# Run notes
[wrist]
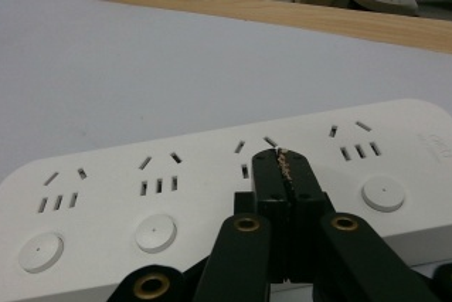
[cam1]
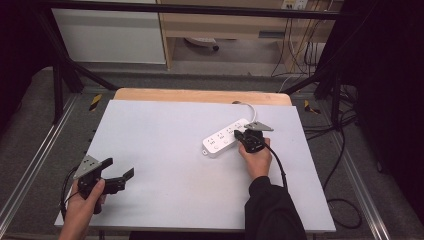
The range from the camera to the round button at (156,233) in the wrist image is 10.9 centimeters.
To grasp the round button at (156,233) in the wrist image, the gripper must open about 1.4 centimeters.
